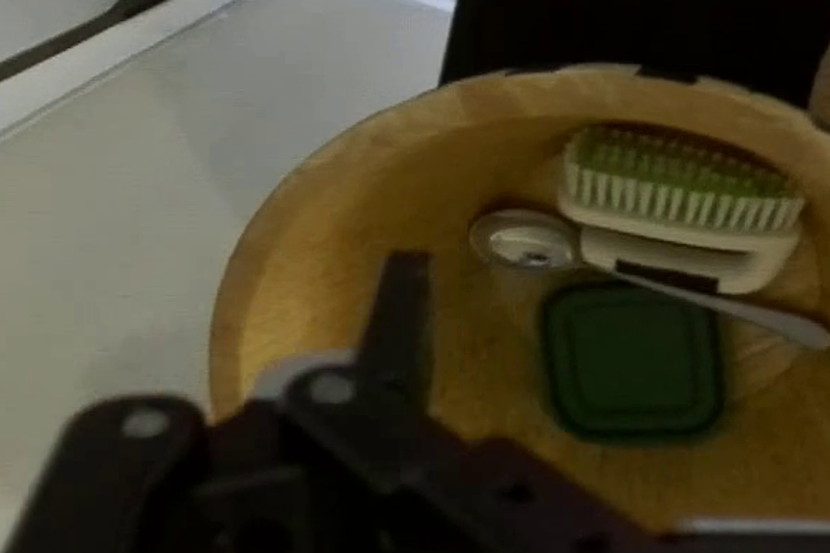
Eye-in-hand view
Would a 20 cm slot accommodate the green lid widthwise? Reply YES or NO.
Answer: YES
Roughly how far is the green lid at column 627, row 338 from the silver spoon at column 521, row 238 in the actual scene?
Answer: 7 cm
